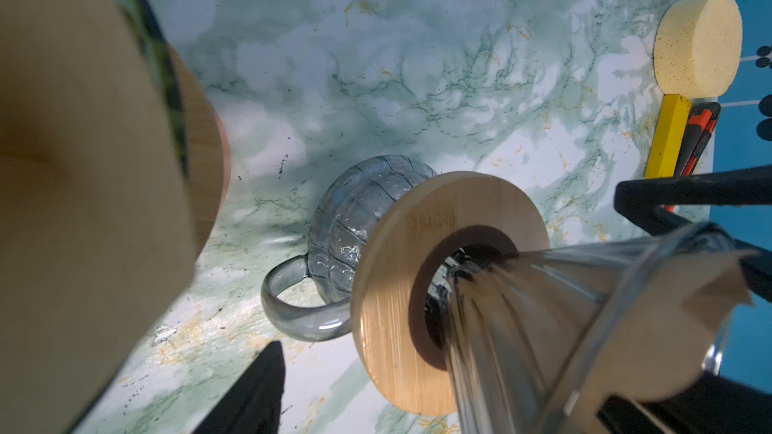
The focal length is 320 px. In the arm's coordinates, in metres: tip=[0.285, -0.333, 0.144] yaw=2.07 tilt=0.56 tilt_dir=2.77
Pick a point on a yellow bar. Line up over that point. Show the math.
Yellow bar: pixel (675, 107)
Where the gripper would land: (348, 311)
Offset right in the image ≈ 0.408 m
Offset up in the image ≈ 0.085 m
Image right, in the arm's axes = (cos(yaw), sin(yaw)) = (cos(2.07), sin(2.07)) = (-0.479, 0.878)
Image up, in the arm's axes = (-sin(yaw), cos(yaw)) = (-0.878, -0.479)
Move = offset right × image right + offset up × image up = 0.408 × (-0.479, 0.878) + 0.085 × (-0.878, -0.479) = (-0.270, 0.318) m
Goal = tip + move = (0.285, -0.333) + (-0.270, 0.318) = (0.015, -0.015) m
Distance to move = √((-0.270)² + 0.318²) = 0.417 m
Lined up to begin with (within 0.02 m)? 0.417 ≥ 0.02, so no
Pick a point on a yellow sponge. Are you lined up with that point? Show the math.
Yellow sponge: pixel (697, 45)
Where the gripper would land: (348, 311)
Offset right in the image ≈ 0.392 m
Offset up in the image ≈ 0.142 m
Image right, in the arm's axes = (cos(yaw), sin(yaw)) = (cos(2.07), sin(2.07)) = (-0.479, 0.878)
Image up, in the arm's axes = (-sin(yaw), cos(yaw)) = (-0.878, -0.479)
Move = offset right × image right + offset up × image up = 0.392 × (-0.479, 0.878) + 0.142 × (-0.878, -0.479) = (-0.312, 0.276) m
Goal = tip + move = (0.285, -0.333) + (-0.312, 0.276) = (-0.027, -0.057) m
Distance to move = √((-0.312)² + 0.276²) = 0.417 m
Lined up (within 0.02 m)? 0.417 ≥ 0.02, so no
